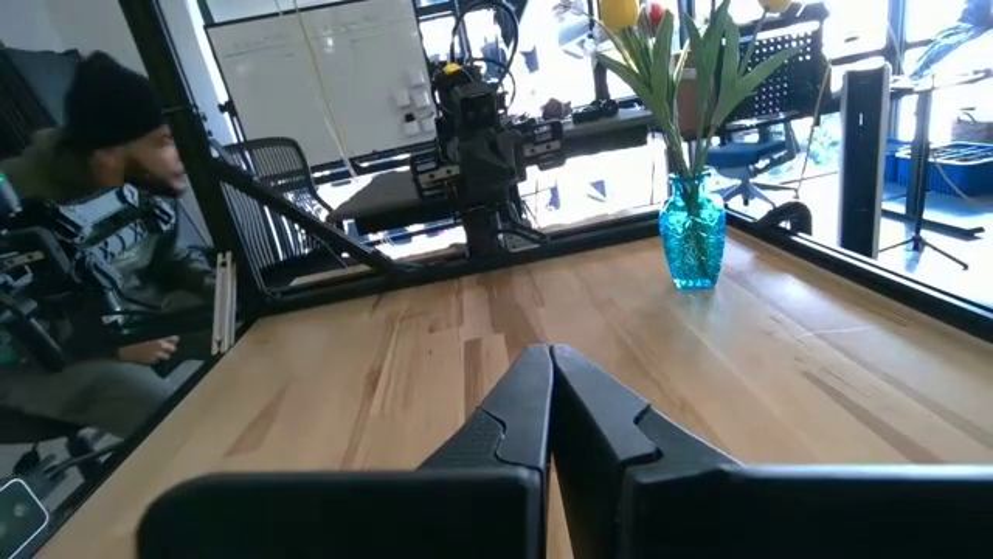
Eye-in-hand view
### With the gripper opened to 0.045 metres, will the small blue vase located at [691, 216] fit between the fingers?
no

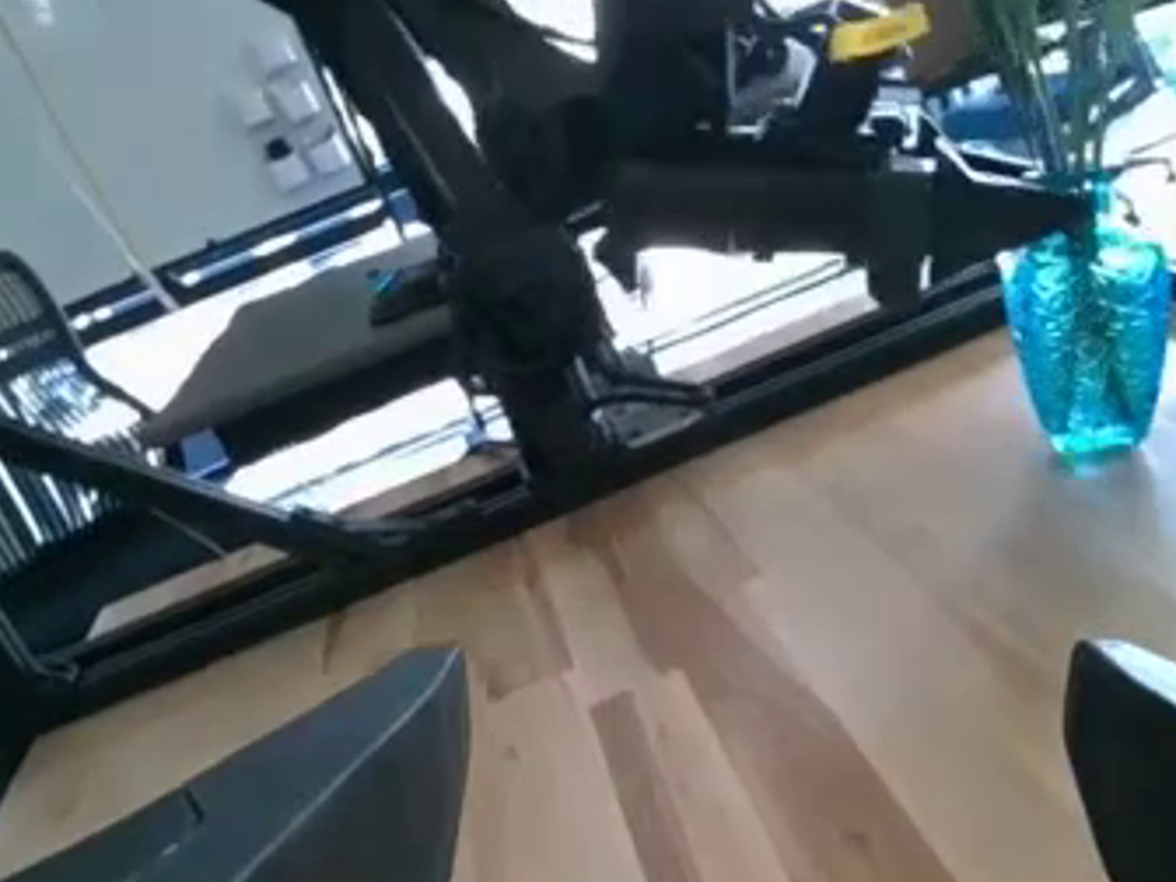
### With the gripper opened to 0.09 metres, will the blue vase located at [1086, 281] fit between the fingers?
yes

